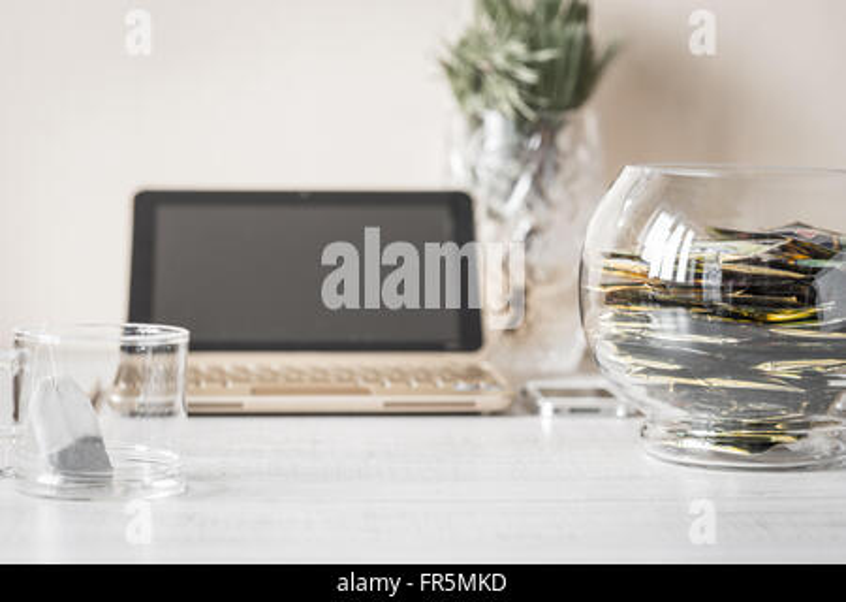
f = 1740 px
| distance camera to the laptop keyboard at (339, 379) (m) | 1.21 |
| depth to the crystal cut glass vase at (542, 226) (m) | 1.36 |
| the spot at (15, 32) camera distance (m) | 1.43 |
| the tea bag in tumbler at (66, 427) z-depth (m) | 0.95 |
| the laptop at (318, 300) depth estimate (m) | 1.28 |
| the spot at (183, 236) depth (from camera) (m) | 1.27 |
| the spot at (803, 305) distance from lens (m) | 1.01 |
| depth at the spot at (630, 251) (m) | 1.05 |
